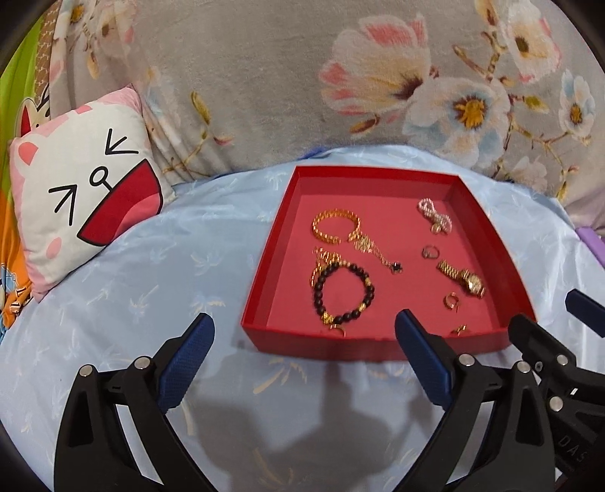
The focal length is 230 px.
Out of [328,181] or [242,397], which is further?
[328,181]

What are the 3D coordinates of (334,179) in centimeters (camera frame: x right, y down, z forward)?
(4.5, -9.3, 31.6)

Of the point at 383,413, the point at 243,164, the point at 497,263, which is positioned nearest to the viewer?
the point at 383,413

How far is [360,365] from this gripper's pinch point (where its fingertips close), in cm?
8.0

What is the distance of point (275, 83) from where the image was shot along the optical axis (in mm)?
308

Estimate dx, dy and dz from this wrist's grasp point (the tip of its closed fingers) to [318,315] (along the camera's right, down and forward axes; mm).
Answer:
(14, 27, 70)

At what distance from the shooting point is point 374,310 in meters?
0.199

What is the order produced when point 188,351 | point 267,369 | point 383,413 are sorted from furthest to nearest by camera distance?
point 267,369 > point 383,413 > point 188,351

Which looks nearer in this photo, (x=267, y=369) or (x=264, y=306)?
(x=267, y=369)

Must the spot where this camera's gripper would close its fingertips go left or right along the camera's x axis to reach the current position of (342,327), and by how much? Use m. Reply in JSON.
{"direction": "right", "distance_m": 0.035}

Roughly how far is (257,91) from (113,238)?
1.152 ft

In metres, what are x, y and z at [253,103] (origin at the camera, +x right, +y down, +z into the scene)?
(-0.083, -0.242, 0.337)

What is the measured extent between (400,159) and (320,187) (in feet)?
0.510

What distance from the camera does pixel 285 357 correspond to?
17.2 cm

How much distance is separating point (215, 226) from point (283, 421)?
0.262m

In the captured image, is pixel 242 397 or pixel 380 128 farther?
pixel 380 128

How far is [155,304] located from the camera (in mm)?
217

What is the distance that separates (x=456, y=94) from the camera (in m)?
0.257

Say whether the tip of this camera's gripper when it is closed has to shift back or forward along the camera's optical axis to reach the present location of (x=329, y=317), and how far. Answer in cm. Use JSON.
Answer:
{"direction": "forward", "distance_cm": 6.3}

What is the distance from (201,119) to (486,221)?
1.574 ft

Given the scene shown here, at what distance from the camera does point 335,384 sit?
150mm

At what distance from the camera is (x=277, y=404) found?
14.0 cm

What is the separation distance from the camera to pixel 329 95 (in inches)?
12.42

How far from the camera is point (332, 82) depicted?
0.296 meters

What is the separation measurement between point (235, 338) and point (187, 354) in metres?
0.115

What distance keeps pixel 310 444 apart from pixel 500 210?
15.75 inches

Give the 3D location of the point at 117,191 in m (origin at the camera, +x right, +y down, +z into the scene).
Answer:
(-0.315, -0.092, 0.297)
